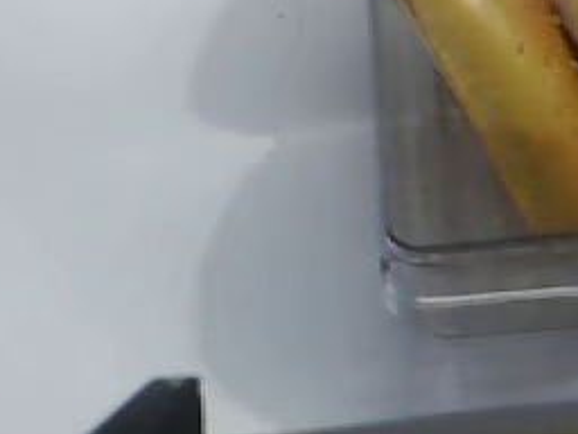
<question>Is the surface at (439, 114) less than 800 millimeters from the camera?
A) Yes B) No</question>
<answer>A</answer>
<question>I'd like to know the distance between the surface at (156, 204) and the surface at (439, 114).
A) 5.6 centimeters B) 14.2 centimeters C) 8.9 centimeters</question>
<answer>C</answer>
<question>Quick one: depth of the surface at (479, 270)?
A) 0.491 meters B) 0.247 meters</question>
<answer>B</answer>
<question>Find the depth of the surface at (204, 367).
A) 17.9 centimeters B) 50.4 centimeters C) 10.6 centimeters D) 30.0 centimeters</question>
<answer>D</answer>
